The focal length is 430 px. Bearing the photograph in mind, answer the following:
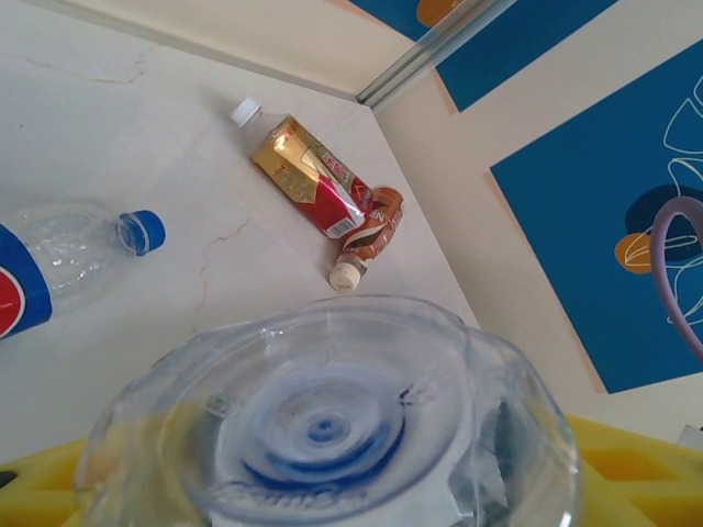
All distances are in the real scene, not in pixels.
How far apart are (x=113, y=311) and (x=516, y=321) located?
63.8 cm

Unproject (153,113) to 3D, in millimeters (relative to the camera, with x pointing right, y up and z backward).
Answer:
(-187, 141, -404)

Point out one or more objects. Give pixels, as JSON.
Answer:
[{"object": "clear plastic bottle", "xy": [330, 417]}]

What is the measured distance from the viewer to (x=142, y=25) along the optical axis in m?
0.45

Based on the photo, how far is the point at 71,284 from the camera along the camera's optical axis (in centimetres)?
28.6

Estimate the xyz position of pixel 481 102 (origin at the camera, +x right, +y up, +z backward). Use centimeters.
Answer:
(22.1, 27.3, -73.3)

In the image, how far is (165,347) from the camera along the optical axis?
12.42 inches

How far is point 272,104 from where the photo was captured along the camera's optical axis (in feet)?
1.84

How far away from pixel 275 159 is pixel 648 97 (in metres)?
0.54

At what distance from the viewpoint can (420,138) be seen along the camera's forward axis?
0.80m

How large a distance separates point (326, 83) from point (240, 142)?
0.31 m

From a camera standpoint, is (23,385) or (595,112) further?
(595,112)

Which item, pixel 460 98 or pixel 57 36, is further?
pixel 460 98

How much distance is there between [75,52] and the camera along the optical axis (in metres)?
0.37

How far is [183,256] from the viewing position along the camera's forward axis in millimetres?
361

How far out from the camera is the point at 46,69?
34.1 cm

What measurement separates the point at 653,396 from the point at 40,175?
808 mm

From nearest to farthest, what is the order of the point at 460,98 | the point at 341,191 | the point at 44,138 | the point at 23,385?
the point at 23,385 → the point at 44,138 → the point at 341,191 → the point at 460,98
